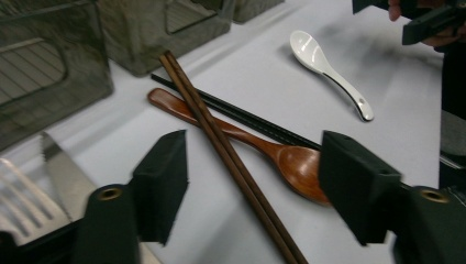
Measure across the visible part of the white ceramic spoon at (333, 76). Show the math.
Real size ≈ 13.0 cm
Endpoints: (291, 35), (373, 116)
Size in the image = √((373 - 291)² + (116 - 35)²) = 115 px
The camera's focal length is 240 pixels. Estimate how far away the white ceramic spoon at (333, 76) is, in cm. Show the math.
Depth = focal length × real size / size in the image = 240 × 13.0 / 115 = 27.1 cm
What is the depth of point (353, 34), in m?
0.367
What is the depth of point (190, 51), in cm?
25.9
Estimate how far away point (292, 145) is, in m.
0.197
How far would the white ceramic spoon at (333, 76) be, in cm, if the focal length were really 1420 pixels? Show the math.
Depth = focal length × real size / size in the image = 1420 × 13.0 / 115 = 160.5 cm
